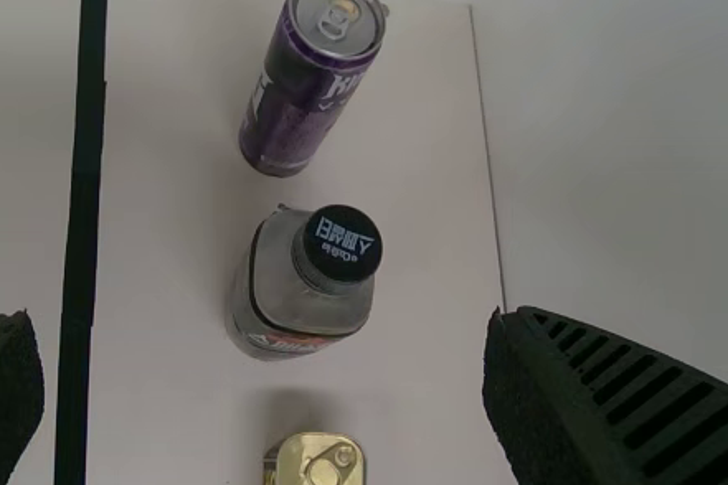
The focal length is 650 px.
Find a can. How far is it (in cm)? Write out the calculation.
Position in the image: (329, 35)
Opposite edges: (265, 60), (354, 91)
Span in pixels = √((354 − 265)² + (91 − 60)²) = 94 px
Real span ≈ 5.4 cm
Distance = focal length × real span ÷ span in pixels = 650 × 5.4 ÷ 94 = 37.3 cm
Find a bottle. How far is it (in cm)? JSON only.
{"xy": [302, 287], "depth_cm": 31.3}
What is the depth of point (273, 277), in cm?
32.2
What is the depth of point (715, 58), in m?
0.334
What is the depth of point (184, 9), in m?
0.493
